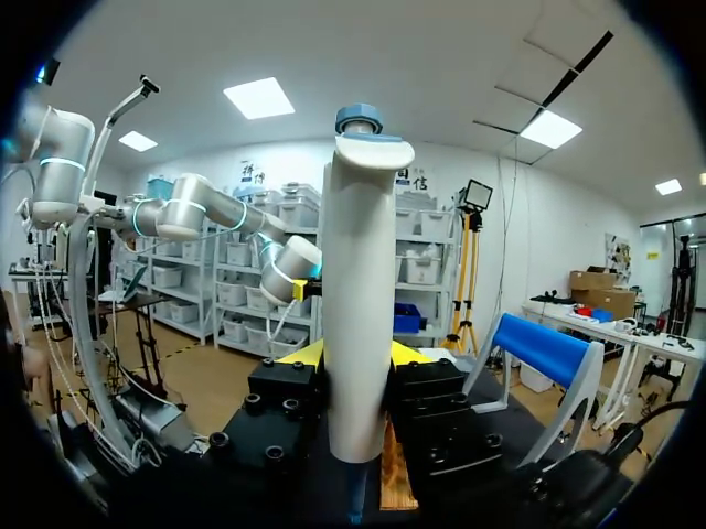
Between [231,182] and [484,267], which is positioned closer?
[484,267]

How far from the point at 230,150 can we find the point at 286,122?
3.685 feet

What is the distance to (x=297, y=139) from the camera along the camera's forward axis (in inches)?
104.88

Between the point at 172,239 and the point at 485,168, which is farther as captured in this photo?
the point at 485,168

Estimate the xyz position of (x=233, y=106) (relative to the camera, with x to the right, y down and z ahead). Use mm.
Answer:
(-1333, -1623, 1835)

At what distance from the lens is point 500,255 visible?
7.834 feet

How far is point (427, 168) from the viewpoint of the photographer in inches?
98.80

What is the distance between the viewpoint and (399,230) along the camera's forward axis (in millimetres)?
2017

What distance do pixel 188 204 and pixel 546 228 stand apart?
3.53 metres

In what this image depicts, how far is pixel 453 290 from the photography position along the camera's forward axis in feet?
6.20

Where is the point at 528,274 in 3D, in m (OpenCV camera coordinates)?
(2.161, 0.217, 2.358)

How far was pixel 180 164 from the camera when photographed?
9.262 ft

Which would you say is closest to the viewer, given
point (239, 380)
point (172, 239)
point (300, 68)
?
point (172, 239)

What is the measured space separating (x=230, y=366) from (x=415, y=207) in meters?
2.54

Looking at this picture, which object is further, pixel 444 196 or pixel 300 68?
pixel 444 196

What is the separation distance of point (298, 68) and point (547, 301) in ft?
10.38

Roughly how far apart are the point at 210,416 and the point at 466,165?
11.443 ft

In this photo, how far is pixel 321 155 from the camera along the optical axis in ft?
8.61

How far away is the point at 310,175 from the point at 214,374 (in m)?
2.38

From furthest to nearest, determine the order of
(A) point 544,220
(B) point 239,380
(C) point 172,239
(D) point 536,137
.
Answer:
(A) point 544,220 → (D) point 536,137 → (B) point 239,380 → (C) point 172,239

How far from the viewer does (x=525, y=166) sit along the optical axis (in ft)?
7.88

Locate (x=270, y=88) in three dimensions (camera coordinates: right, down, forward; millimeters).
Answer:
(-798, -1551, 1607)

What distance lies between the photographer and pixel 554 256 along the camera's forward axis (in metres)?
2.33
